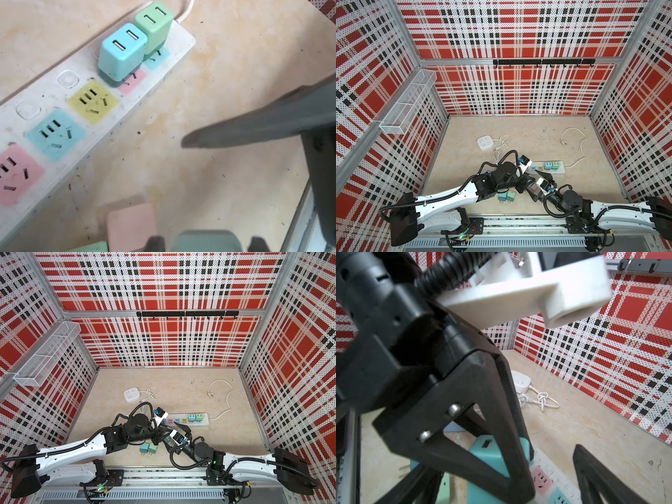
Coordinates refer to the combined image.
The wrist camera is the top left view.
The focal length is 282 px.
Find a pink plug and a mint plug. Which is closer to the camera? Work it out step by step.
Pink plug: pixel (131, 233), depth ≈ 22.9 cm
Mint plug: pixel (154, 23), depth ≈ 27.6 cm
Compare the depths: 22.9 < 27.6
Answer: pink plug
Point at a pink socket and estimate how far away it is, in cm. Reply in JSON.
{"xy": [10, 174], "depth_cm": 21.4}
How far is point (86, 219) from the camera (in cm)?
24.5
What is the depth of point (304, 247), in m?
0.309
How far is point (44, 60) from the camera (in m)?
0.297
